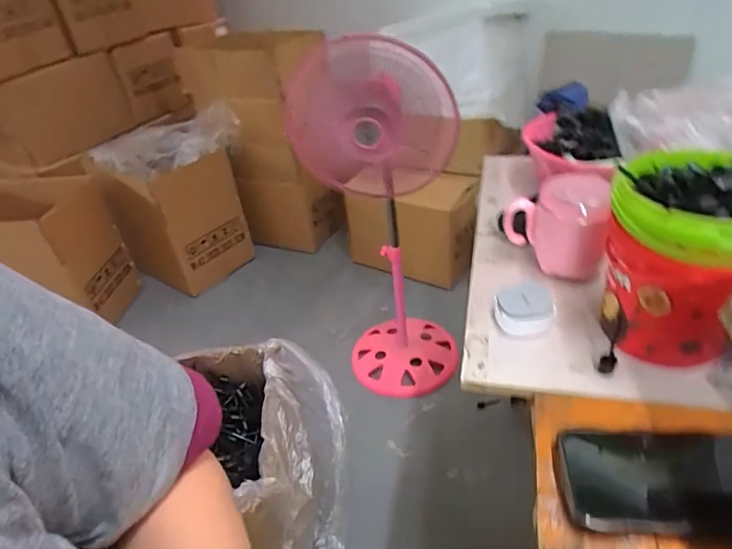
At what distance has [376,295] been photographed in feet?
5.47

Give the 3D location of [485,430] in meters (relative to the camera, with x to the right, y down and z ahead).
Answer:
(0.289, 0.377, 1.195)

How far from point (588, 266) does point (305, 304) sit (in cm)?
130.4

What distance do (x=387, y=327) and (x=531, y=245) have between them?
37.54 inches

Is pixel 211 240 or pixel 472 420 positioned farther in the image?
pixel 211 240

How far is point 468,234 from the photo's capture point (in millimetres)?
1419

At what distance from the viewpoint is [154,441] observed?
253mm

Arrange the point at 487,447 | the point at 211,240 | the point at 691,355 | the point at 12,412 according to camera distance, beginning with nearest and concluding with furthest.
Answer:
1. the point at 12,412
2. the point at 691,355
3. the point at 487,447
4. the point at 211,240

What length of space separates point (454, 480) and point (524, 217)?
77.7cm

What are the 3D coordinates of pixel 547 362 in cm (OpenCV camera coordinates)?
(16.9, 8.2, 45.8)

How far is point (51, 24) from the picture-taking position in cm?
173.0

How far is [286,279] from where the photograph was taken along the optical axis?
6.053 ft

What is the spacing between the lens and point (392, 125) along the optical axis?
38.00 inches

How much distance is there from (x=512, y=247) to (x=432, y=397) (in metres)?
0.78

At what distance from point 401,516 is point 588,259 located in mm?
782

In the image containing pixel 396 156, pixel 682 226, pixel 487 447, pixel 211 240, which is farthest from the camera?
pixel 211 240

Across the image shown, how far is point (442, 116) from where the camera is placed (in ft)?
3.67

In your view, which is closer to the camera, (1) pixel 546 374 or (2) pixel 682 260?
(2) pixel 682 260

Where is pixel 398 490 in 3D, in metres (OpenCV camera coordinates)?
(0.074, 0.489, 1.122)

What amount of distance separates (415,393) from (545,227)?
88.0cm

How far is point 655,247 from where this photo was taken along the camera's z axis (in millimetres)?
365

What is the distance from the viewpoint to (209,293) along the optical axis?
1.77 m

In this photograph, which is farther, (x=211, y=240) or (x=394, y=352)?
(x=211, y=240)
